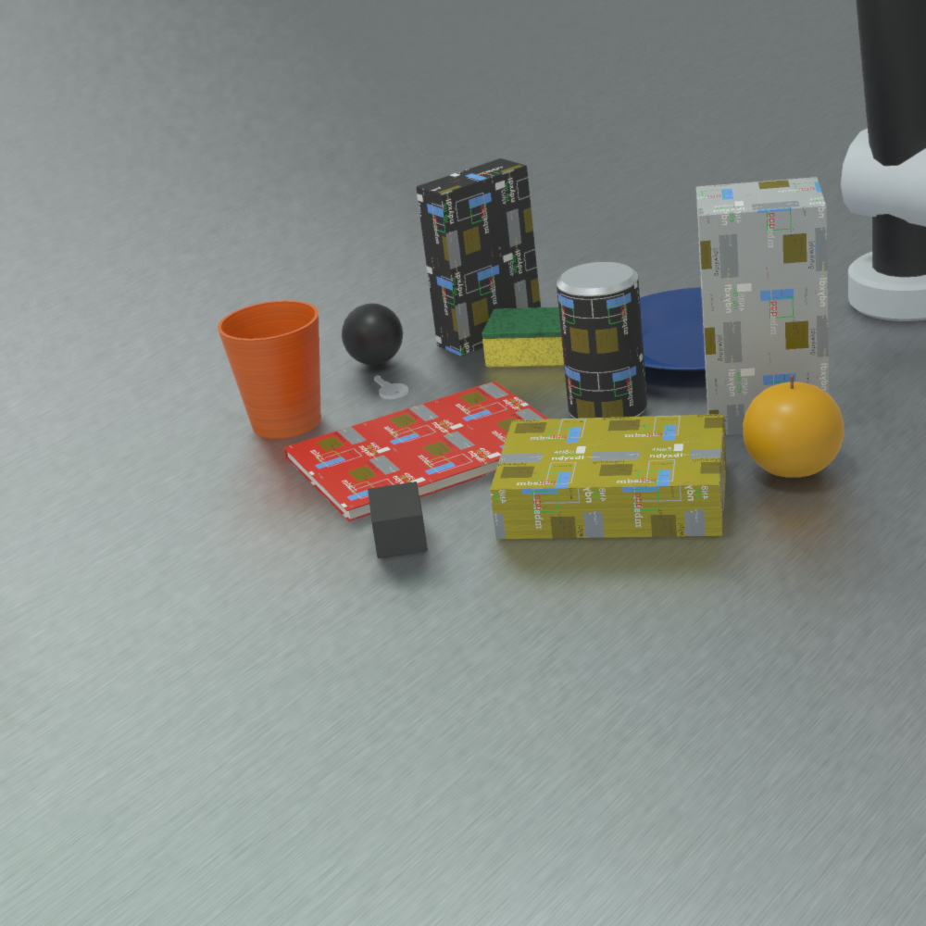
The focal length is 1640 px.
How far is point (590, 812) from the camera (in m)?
0.919
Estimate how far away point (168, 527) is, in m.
1.279
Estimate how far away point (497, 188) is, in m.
1.475
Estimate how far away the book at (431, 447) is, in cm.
139.3
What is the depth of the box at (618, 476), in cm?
118.1
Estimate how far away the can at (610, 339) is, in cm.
132.9
